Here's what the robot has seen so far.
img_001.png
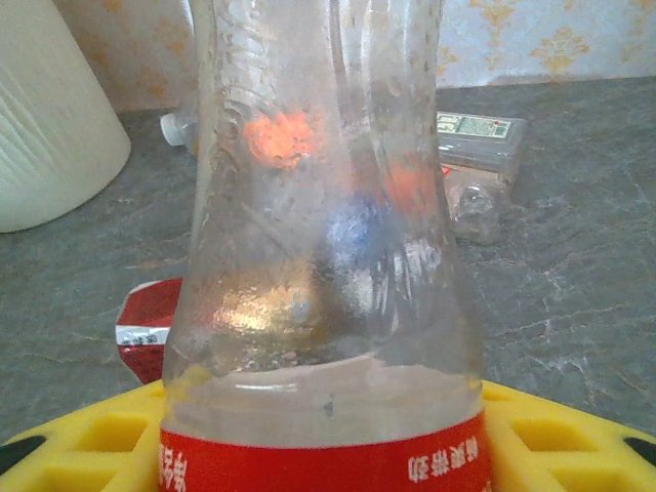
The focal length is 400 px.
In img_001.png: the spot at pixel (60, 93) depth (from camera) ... 17.1 inches
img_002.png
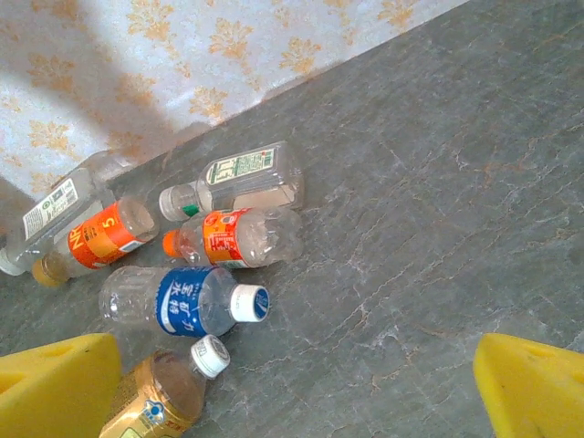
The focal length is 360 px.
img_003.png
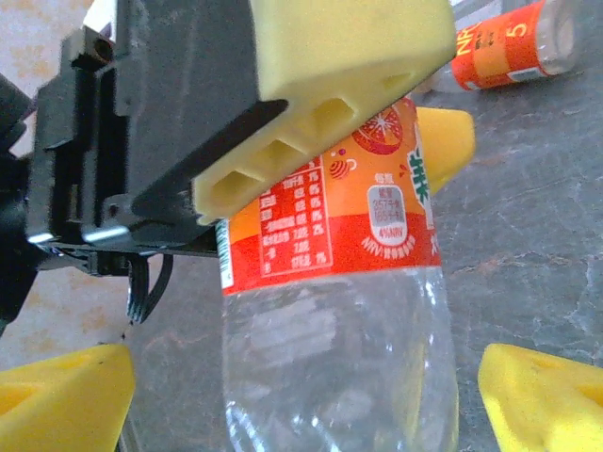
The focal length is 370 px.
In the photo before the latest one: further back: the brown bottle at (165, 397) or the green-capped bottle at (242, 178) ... the green-capped bottle
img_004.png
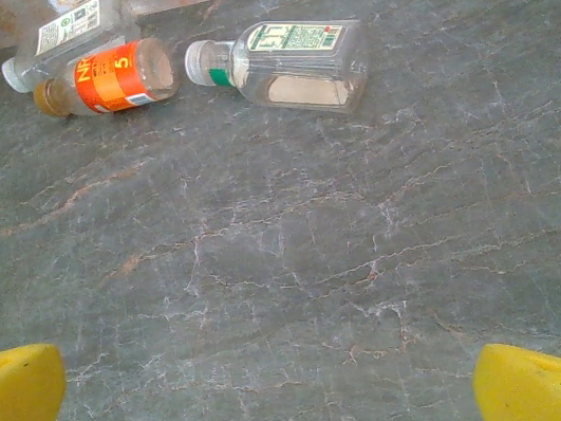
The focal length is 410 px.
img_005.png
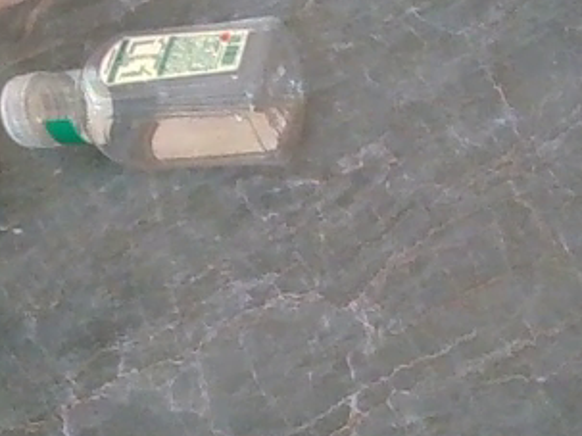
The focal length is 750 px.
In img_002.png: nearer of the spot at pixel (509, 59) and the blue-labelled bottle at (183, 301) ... the blue-labelled bottle at (183, 301)
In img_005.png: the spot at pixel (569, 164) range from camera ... 13.4 inches
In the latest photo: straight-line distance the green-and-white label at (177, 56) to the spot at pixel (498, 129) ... 6.2 inches
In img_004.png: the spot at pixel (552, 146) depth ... 11.1 inches
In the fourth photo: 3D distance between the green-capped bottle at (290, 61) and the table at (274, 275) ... 6.4 inches
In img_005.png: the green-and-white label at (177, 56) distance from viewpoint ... 14.6 inches
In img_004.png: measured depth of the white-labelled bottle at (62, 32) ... 18.1 inches
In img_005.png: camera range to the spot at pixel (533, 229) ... 12.9 inches
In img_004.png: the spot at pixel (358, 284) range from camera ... 10.8 inches
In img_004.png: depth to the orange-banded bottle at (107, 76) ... 15.1 inches
